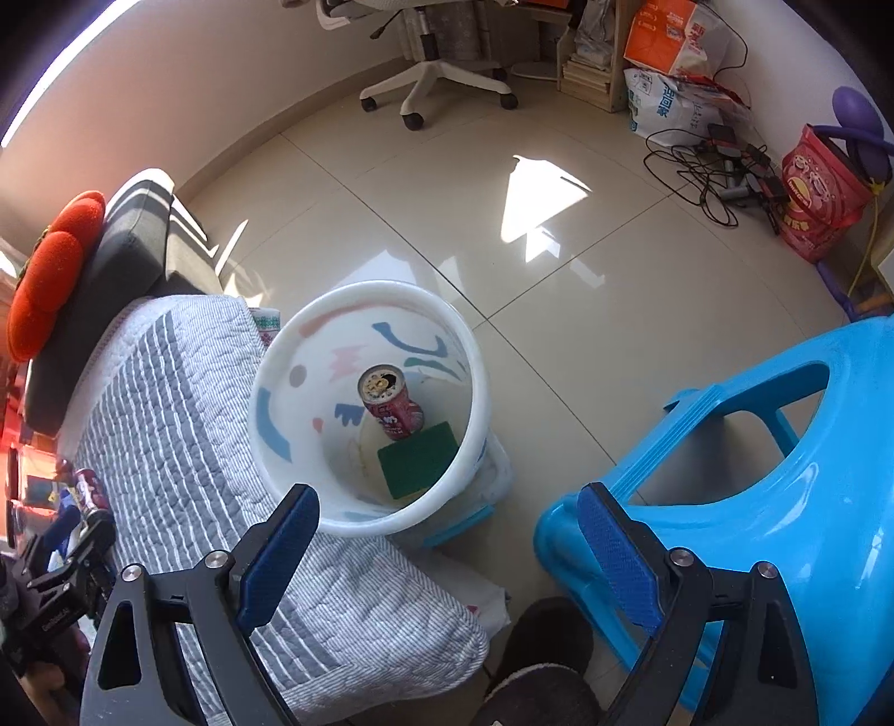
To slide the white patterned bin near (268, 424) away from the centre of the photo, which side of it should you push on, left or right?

right

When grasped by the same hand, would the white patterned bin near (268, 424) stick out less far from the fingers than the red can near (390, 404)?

no

